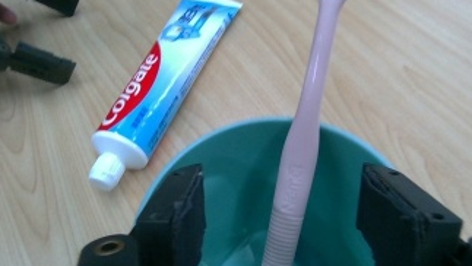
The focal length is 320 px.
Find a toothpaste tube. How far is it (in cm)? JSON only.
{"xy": [157, 78], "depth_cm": 22.4}
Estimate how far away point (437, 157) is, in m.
0.215
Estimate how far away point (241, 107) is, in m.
0.245
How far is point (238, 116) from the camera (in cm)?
24.1
